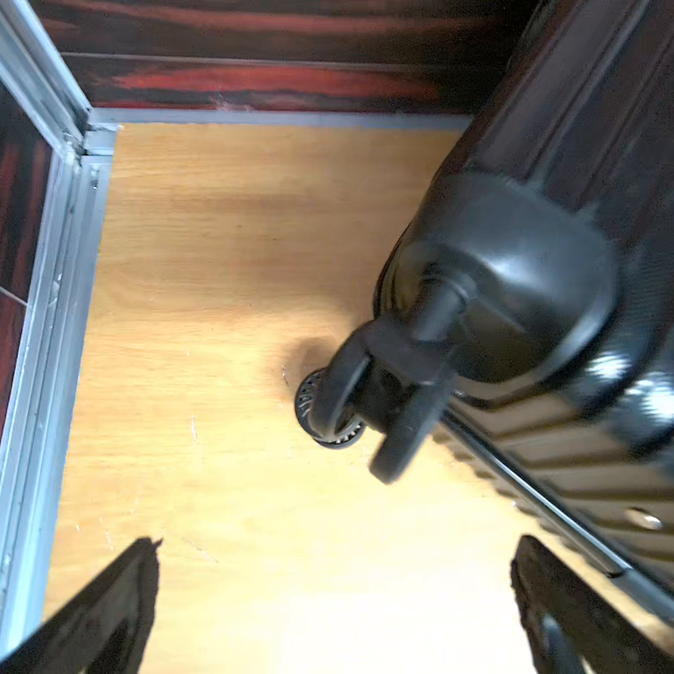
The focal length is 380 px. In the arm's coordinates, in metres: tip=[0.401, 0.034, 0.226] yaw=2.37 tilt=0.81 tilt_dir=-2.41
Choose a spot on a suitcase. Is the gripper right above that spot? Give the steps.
Suitcase: at (612, 321)
Where the gripper would land: (299, 503)
Error right in the image ≈ 0.101 m
Error up in the image ≈ 0.064 m
Image right, in the arm's axes = (cos(yaw), sin(yaw)) = (cos(2.37), sin(2.37)) = (-0.717, 0.697)
Image up, in the arm's axes = (-sin(yaw), cos(yaw)) = (-0.697, -0.717)
Move = error right · image right + error up · image up = 0.101 · (-0.717, 0.697) + 0.064 · (-0.697, -0.717) = (-0.117, 0.025) m
Target = tip + move = (0.401, 0.034) + (-0.117, 0.025) = (0.284, 0.059) m
Length of the move = √((-0.117)² + 0.025²) = 0.120 m
Lined up (within 0.02 m)? 0.120 ≥ 0.02, so no
